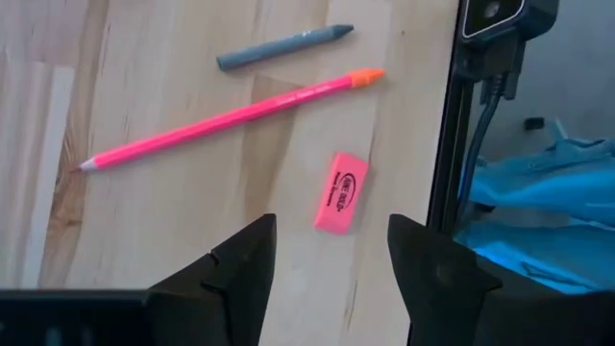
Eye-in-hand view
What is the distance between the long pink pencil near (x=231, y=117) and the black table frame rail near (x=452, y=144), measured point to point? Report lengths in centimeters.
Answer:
The distance is about 15.4 cm.
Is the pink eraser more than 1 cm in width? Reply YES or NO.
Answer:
YES
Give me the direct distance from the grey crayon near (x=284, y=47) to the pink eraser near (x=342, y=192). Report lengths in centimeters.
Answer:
My estimate is 9.7 cm.
